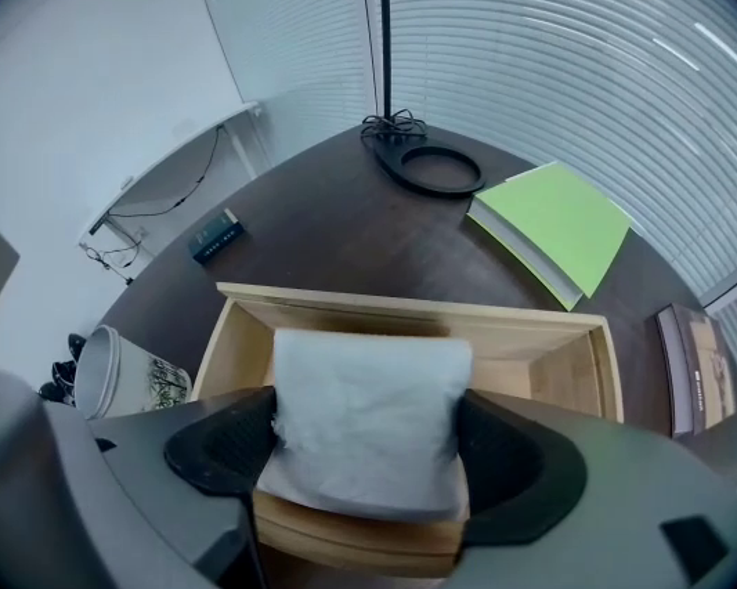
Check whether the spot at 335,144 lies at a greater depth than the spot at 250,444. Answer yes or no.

Yes

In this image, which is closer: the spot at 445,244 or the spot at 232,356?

The spot at 232,356

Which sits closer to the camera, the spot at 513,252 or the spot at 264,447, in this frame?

The spot at 264,447

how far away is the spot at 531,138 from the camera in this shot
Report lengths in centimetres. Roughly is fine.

33 cm

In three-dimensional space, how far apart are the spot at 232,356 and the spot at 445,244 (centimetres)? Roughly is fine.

22 cm

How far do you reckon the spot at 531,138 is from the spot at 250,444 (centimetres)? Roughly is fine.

63 cm

